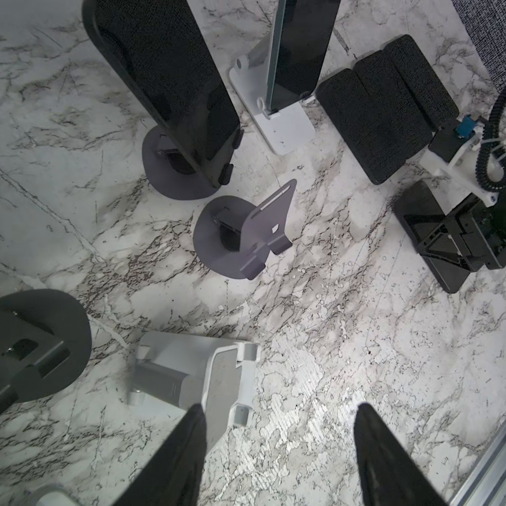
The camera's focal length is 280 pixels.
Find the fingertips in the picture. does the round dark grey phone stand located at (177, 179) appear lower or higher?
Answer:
higher
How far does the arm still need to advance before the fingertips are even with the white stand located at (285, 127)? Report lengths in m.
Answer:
0.310 meters
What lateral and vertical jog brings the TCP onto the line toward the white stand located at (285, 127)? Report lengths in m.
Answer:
0.013 meters right; 0.069 meters up
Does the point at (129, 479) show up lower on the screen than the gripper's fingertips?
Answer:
yep
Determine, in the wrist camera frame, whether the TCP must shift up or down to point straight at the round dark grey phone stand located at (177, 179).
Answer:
up
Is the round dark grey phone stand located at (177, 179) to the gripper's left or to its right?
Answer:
left
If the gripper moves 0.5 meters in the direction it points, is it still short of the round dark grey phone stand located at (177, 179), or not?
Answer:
nope
